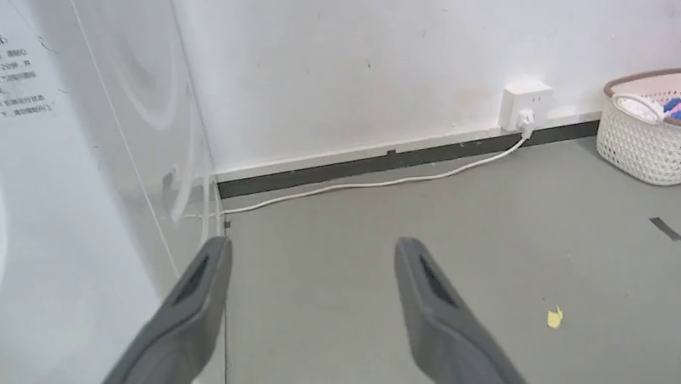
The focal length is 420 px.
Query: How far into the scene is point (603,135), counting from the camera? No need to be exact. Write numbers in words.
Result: Nine hundred sixty millimetres.
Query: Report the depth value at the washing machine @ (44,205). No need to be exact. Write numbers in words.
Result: Two hundred sixty-two millimetres.
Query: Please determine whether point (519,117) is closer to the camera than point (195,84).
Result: No.
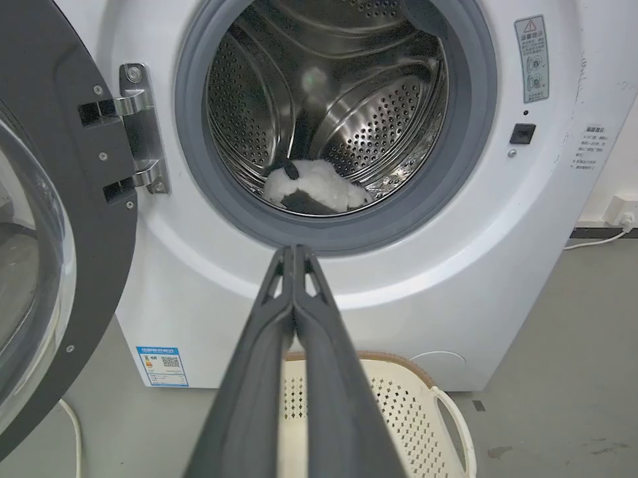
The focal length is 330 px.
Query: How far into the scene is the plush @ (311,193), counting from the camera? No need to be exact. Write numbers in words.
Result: Five hundred seventeen millimetres.
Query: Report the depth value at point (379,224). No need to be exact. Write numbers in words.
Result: Four hundred thirty-eight millimetres.
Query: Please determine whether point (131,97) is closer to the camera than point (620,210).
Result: Yes.
